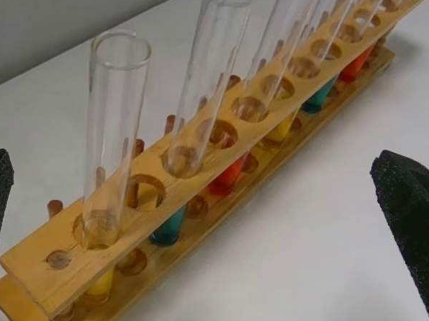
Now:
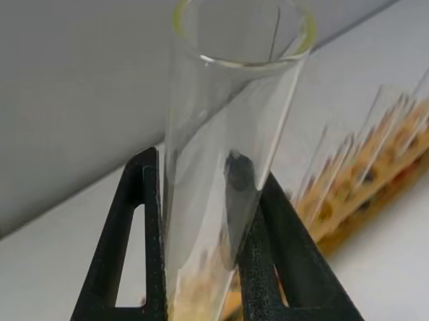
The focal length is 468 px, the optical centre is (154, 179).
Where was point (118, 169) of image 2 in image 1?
[16, 77]
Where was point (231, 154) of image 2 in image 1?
moved
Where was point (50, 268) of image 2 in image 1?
out of view
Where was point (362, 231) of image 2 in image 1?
[313, 139]
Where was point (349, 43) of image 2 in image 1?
out of view
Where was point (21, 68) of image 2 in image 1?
out of view
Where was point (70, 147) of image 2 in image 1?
out of view
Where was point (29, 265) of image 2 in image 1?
out of view
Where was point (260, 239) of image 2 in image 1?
on the gripper
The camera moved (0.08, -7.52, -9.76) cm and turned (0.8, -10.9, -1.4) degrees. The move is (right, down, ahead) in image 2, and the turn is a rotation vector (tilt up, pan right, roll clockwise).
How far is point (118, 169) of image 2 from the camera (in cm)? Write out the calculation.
Match in image 1: (16, 77)
Lens distortion: small
Corrected for the turn = (16, 77) rotated by (-0.8, 10.9, 1.4) degrees = (111, 85)
Parallax in y = 85 - 169 = -84 px
Pixels from centre = 85 - 179 = -94 px
Depth = (focal length · move down - pixels from centre · move ahead) / parallax = (468 · (-7.52) - (-94) · (-9.76)) / (-84) = (-3519.36 - 917.44) / (-84) = -4436.8 / (-84) = 52.8 cm
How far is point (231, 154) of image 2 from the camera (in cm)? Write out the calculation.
Match in image 1: it moved, so can't triangulate
Estimated depth ≈ 8.4 cm
